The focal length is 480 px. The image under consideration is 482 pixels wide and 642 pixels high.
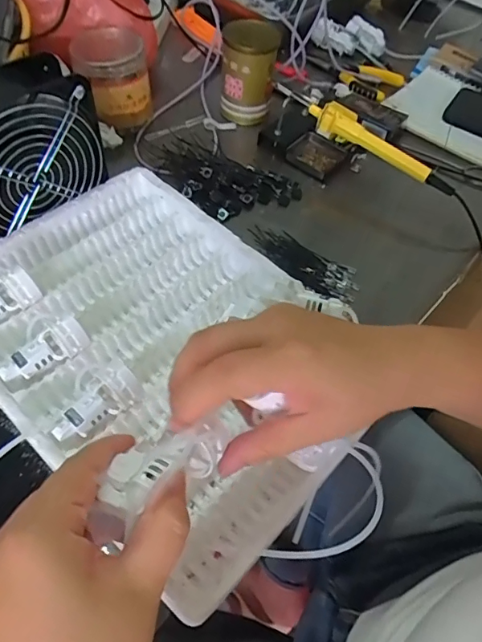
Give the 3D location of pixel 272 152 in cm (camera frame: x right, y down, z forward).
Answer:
(3.9, -20.9, 59.6)

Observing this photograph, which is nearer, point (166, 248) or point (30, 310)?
point (30, 310)

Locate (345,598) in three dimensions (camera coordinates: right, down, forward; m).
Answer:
(0.089, 0.235, 0.408)

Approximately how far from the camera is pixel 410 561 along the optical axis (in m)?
0.421

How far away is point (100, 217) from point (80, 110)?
0.358 ft

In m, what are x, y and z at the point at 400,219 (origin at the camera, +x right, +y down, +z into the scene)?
(0.203, -0.129, 0.613)

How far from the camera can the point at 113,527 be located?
0.217 metres

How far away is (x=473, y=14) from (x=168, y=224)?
2.477 ft

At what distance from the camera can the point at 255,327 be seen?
0.879 ft

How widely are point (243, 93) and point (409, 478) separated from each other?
480 mm

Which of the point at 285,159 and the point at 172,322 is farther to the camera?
the point at 285,159

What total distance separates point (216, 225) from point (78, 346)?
0.179 metres

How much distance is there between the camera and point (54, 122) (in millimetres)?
412

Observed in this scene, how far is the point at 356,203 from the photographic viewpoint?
0.617 metres

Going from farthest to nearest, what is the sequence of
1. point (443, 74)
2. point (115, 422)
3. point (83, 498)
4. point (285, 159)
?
1. point (443, 74)
2. point (285, 159)
3. point (115, 422)
4. point (83, 498)

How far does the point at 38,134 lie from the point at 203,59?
0.382 meters

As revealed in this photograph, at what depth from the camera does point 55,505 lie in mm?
213

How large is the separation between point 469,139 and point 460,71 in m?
0.151

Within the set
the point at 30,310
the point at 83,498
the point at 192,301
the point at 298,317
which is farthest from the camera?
the point at 192,301

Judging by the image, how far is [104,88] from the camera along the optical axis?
0.541m

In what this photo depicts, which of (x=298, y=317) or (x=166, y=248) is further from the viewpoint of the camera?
(x=166, y=248)

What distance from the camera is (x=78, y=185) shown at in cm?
46.8

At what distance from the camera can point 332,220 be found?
0.626 meters
